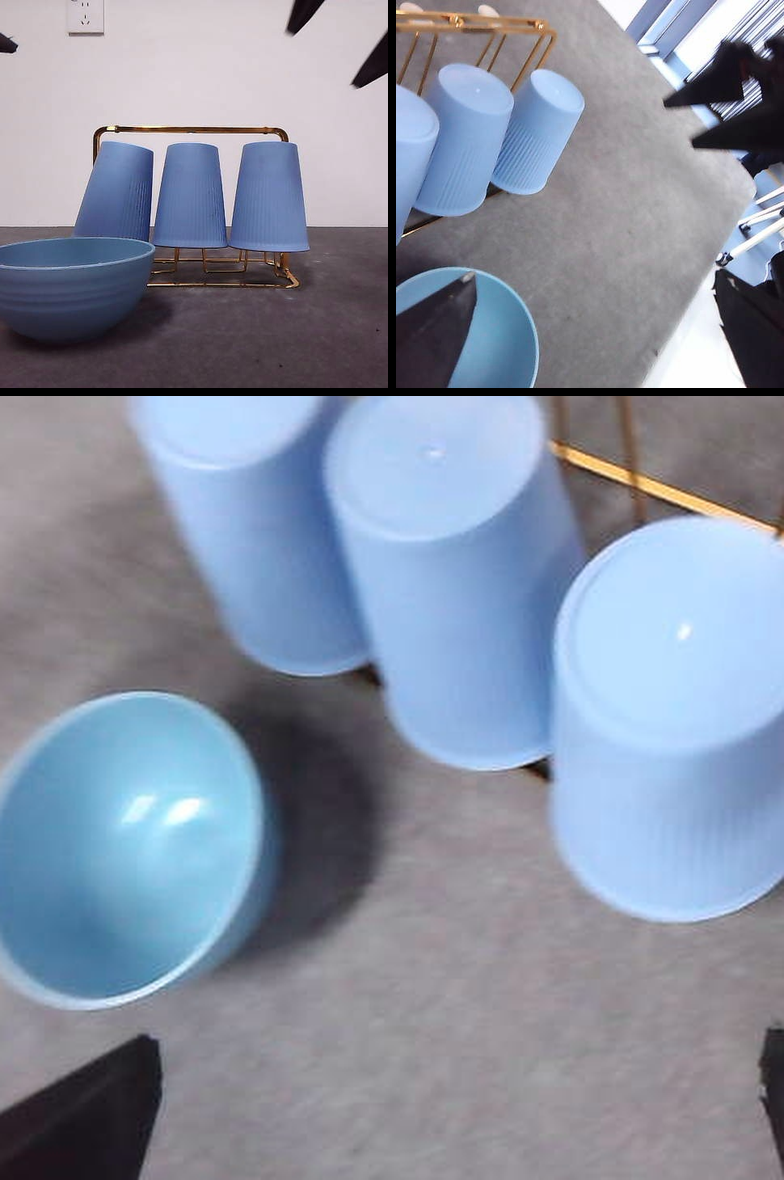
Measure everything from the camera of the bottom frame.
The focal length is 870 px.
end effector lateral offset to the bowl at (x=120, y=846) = 14.5 centimeters left
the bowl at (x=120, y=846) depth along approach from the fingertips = 24.2 centimeters
